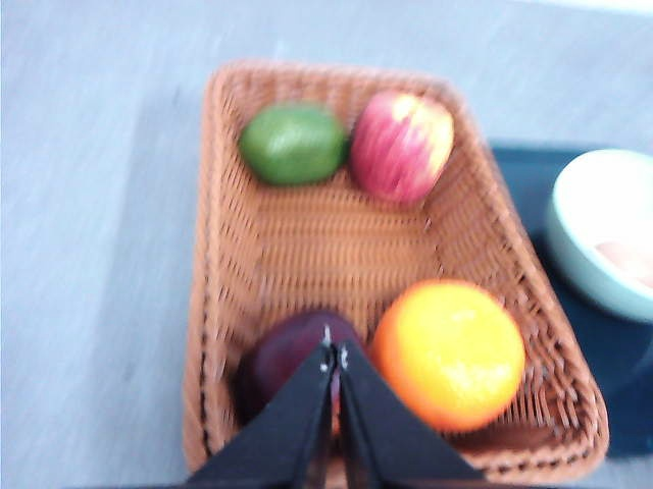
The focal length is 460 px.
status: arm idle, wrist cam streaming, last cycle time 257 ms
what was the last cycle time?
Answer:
257 ms
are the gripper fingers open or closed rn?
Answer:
Closed, or nearly so
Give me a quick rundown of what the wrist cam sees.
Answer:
A basket holding four fruits, green, red-yellow, dark purple and orange, sits on a pale grey-blue surface. To the right there's a pale bowl on something dark blue. The dark gripper fingers are at the bottom of the frame, and the picture is a bit blurry.
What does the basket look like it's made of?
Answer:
It looks like woven wicker or a similar brown weave.
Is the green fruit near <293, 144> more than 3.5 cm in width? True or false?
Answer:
True.
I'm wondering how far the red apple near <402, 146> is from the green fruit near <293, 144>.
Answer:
About 7.4 cm.
